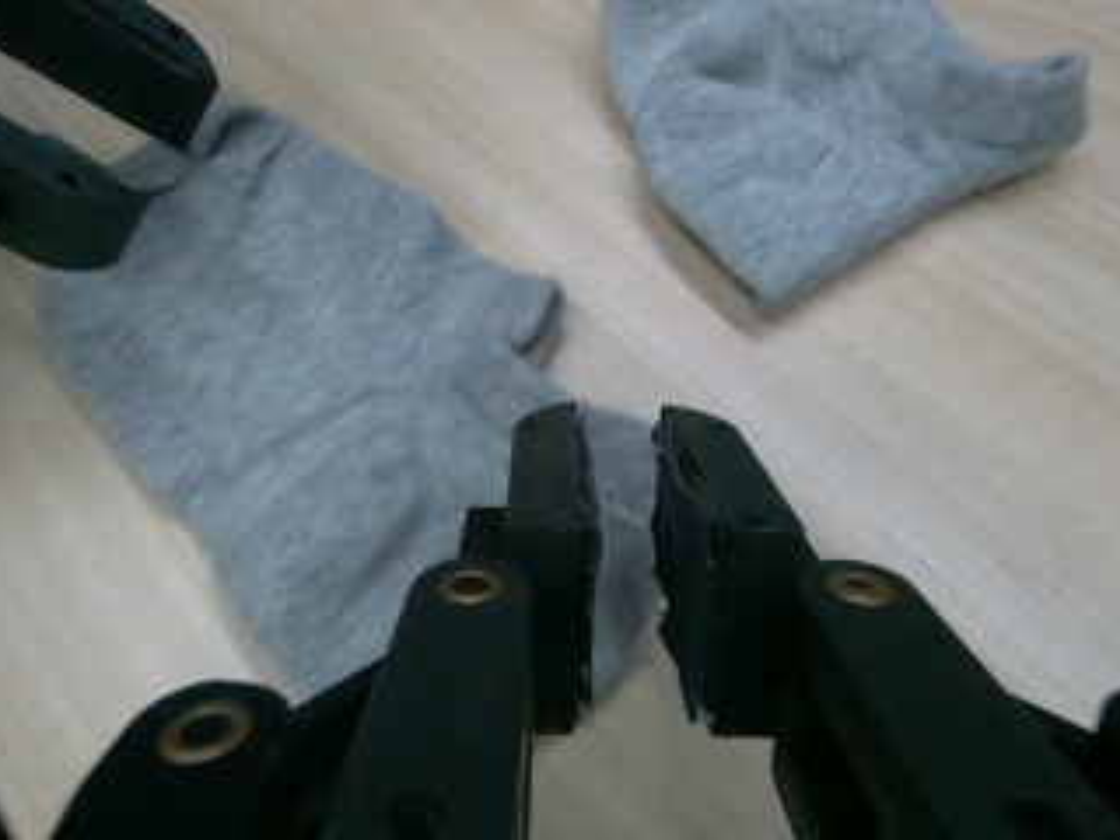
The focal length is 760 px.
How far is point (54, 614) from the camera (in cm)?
13.7
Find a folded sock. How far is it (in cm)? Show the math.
Position in the image: (834, 120)
Edge pixels: (635, 159), (1051, 159)
Apparent size = 1051 - 635 = 416 px
Actual size ≈ 8.3 cm
Distance = focal length * actual size / apparent size = 760 * 8.3 / 416 = 15.2 cm
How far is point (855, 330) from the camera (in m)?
0.149
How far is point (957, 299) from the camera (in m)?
0.150
